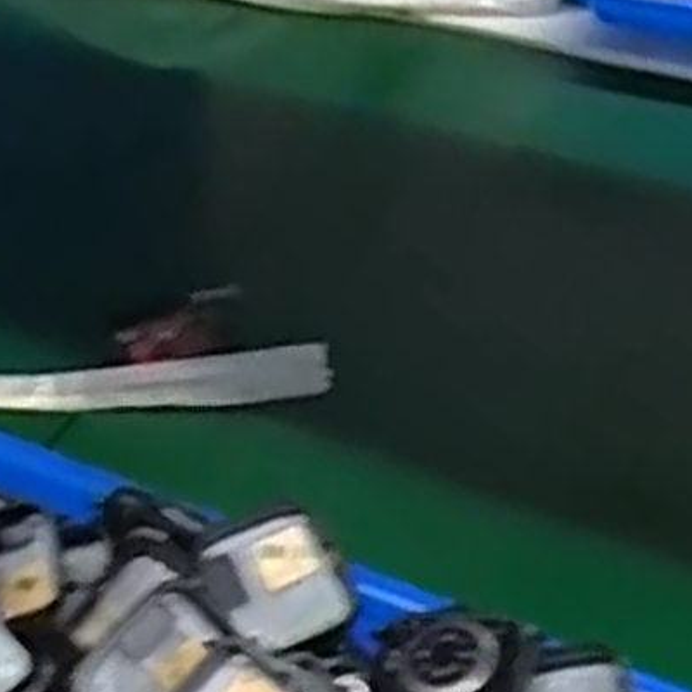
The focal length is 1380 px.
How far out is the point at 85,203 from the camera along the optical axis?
1124 millimetres

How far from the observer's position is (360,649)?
38.3 centimetres

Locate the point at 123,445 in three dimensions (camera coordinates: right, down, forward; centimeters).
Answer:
(-8.3, 3.7, 52.3)

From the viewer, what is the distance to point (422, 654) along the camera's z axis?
1.212ft

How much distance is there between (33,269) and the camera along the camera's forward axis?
115.0 centimetres

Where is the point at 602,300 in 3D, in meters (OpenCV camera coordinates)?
(0.148, -0.027, 0.796)

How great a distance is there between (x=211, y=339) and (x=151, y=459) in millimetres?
52

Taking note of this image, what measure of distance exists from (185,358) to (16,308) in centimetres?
70.6

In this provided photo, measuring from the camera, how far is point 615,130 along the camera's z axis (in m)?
0.732

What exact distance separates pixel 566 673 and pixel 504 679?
2.1 cm

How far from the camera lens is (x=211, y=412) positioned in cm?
51.7

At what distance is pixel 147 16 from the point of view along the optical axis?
822 mm

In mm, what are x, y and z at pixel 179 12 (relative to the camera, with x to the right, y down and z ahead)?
(-100, -198, 810)

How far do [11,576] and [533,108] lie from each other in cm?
42.5

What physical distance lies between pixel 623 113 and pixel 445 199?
10.8 centimetres

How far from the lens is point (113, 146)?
108.4 cm

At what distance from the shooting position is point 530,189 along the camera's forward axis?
0.729 meters

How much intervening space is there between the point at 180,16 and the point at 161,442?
37.1 centimetres
